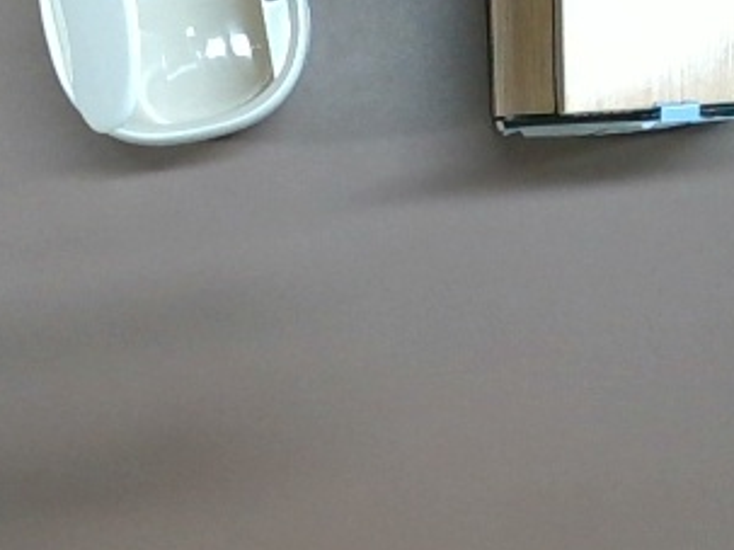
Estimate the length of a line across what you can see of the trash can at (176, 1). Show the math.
Physical size ≈ 13.6 cm
Edges: (37, 1), (308, 1)
Apparent size = 308 - 37 = 271 px
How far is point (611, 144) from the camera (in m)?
0.61
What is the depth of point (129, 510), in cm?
65.7
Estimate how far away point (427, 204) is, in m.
0.62
